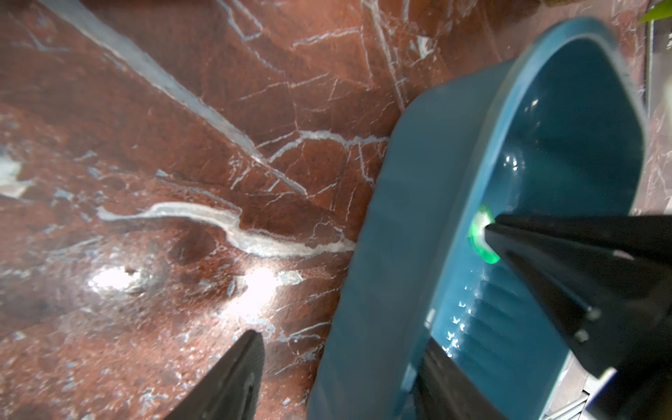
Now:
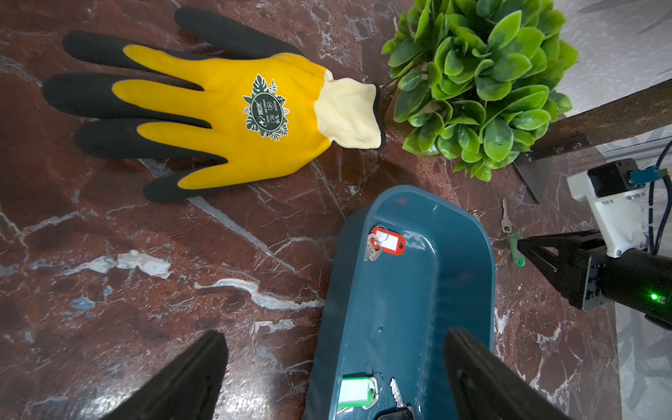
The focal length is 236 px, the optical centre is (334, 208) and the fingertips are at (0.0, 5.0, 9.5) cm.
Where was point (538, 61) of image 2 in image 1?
out of view
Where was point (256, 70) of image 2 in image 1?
out of view
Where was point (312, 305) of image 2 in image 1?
[333, 250]
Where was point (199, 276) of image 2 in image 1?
[106, 196]
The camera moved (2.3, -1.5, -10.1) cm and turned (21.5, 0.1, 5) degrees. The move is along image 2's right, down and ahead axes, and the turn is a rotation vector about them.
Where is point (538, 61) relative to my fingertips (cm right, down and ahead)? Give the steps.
Match in image 1: out of view, so can't triangulate
Depth by eye ~ 15.4 cm
Right of the camera ~ 13.4 cm
Down from the camera ~ -9.1 cm
From the fingertips = (right, down, depth) - fingertips = (13.4, -9.1, 15.4) - (0.0, 5.0, 9.5) = (13.4, -14.1, 5.9) cm
Between the fingers? no
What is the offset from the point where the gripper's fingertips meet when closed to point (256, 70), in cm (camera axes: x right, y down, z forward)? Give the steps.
Match in image 1: out of view, so can't triangulate
Depth by eye ~ 18.3 cm
Right of the camera ~ -6.1 cm
Down from the camera ~ -10.1 cm
From the fingertips = (right, down, depth) - fingertips = (-6.1, -10.1, 18.3) - (0.0, 5.0, 9.5) = (-6.1, -15.1, 8.8) cm
Between the fingers? no
